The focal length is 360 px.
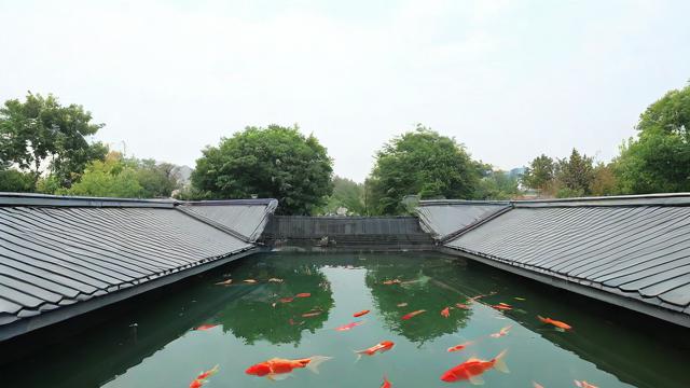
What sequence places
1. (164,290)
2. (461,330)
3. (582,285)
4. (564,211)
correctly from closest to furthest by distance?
(582,285), (461,330), (164,290), (564,211)

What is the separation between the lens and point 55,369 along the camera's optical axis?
10.0 feet

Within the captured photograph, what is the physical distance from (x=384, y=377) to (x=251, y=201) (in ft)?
27.3

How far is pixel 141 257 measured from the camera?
13.8 ft

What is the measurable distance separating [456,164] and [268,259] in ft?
40.0

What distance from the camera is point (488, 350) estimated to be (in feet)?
12.0

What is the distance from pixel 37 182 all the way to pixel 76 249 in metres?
21.2

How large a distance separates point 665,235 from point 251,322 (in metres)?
4.88

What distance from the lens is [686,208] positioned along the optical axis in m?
4.25

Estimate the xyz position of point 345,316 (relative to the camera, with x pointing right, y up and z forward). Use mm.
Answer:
(7, -1694, 4926)

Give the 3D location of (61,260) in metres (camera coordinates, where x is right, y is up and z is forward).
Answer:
(-2.60, -0.61, 3.26)

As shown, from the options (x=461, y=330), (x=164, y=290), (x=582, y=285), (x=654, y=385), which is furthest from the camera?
(x=164, y=290)

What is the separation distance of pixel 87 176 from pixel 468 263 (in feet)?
53.6

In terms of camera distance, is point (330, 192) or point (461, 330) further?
point (330, 192)

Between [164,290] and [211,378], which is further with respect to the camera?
[164,290]

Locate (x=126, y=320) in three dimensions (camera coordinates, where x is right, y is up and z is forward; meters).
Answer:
(-2.63, -1.53, 4.29)

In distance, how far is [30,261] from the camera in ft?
9.89

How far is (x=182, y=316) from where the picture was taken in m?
4.71

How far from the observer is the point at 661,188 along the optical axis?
1458 centimetres

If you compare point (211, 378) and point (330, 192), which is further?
point (330, 192)

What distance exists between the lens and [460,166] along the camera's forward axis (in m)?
18.4

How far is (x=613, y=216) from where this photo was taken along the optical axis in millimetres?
5164

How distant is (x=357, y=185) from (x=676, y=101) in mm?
18316
